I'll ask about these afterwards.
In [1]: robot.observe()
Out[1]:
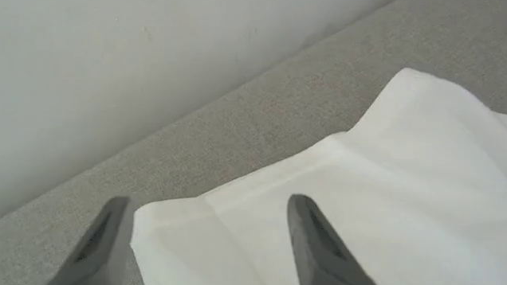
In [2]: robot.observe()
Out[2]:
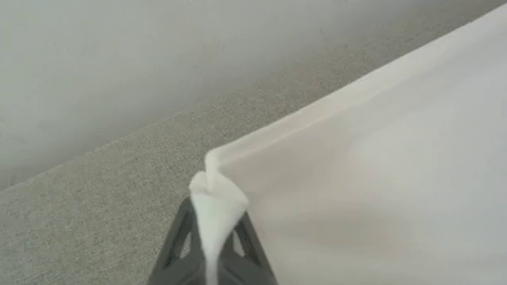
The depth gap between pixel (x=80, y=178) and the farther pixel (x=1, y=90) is 10.8 cm.
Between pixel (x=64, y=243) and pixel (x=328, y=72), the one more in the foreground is pixel (x=64, y=243).
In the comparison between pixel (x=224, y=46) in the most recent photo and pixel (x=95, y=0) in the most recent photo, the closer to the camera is pixel (x=95, y=0) in the most recent photo.
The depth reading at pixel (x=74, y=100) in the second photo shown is 37.9 cm.
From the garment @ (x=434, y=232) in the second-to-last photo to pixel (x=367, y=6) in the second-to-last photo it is 42.3 cm.
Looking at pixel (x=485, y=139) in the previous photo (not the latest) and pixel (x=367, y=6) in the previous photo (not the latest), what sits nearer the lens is pixel (x=485, y=139) in the previous photo (not the latest).
